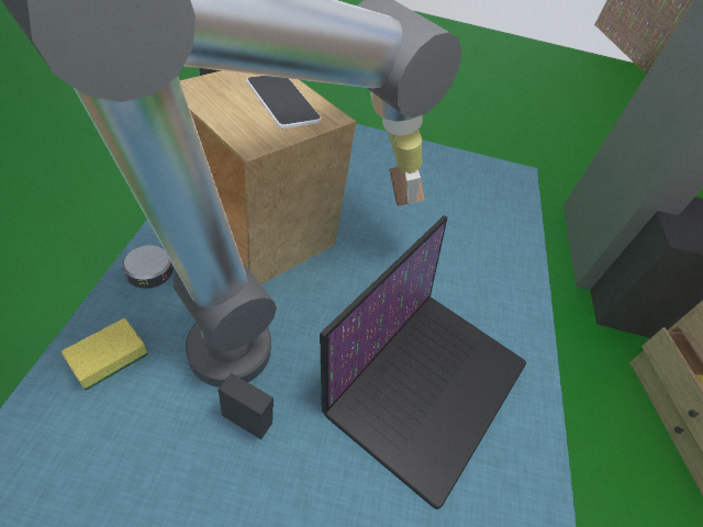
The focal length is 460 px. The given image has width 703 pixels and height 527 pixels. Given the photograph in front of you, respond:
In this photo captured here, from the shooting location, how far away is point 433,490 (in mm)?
690

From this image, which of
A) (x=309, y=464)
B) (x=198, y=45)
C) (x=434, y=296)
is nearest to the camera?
(x=198, y=45)

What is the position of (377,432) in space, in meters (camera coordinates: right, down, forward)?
(0.041, 0.267, 0.737)

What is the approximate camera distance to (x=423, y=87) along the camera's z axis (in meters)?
0.569

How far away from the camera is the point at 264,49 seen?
414 millimetres

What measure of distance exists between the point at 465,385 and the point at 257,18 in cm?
65.8

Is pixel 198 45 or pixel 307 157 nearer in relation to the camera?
pixel 198 45

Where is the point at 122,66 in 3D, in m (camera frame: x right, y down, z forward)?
(-0.162, -0.140, 0.329)

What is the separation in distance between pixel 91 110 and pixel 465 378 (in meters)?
0.691

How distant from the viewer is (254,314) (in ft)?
2.177

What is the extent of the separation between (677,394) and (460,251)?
134.1 cm

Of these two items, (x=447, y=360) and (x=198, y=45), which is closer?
(x=198, y=45)

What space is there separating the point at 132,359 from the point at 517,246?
0.845 meters

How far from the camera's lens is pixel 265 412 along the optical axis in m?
0.659

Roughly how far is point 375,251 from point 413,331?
0.217 metres

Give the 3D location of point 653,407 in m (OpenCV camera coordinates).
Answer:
(1.277, 0.612, 1.968)

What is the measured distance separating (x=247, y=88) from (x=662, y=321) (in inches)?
84.52

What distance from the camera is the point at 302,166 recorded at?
0.767m

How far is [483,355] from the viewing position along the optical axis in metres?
0.863

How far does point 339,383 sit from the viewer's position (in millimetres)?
734

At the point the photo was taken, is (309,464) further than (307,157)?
No

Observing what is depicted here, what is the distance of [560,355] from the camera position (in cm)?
208.1

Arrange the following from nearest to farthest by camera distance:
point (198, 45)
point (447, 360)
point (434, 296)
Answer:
point (198, 45), point (447, 360), point (434, 296)
